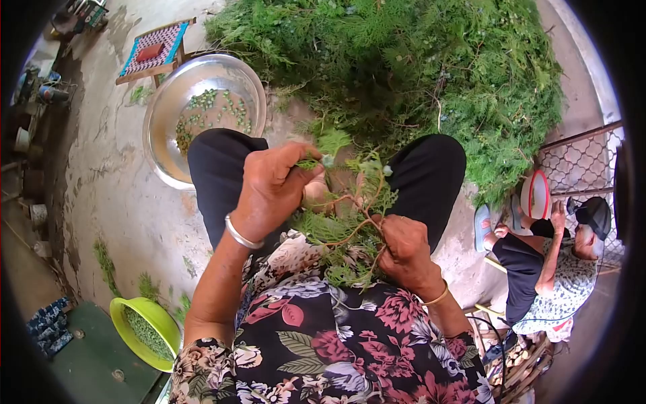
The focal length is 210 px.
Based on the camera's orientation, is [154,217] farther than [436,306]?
Yes

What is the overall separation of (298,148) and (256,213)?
78mm

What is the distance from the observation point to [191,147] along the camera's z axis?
1.222 ft

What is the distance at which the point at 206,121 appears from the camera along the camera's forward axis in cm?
68.5

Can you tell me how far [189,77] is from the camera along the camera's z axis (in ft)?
1.899

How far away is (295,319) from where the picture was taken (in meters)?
0.194

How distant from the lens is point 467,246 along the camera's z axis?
776mm

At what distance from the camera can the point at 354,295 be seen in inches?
8.77

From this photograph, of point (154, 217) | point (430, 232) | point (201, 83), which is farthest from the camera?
point (154, 217)

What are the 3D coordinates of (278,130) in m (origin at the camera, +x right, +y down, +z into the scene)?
(-0.129, -0.229, 0.720)

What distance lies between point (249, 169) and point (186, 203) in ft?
2.234

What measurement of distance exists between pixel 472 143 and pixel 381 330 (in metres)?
0.808

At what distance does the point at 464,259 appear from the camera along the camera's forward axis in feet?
2.553

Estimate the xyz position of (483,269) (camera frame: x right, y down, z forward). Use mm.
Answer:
(926, 413, 793)

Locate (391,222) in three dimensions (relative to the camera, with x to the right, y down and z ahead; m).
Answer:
(0.097, 0.036, 0.246)

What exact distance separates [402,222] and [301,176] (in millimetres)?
142

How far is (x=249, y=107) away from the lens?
693mm

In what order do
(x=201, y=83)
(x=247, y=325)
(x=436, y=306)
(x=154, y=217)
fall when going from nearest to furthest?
(x=247, y=325) < (x=436, y=306) < (x=201, y=83) < (x=154, y=217)

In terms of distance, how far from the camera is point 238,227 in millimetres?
214

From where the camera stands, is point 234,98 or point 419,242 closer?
point 419,242

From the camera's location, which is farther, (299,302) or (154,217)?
(154,217)

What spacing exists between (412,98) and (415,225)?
560 mm

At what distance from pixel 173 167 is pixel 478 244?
134.1 cm
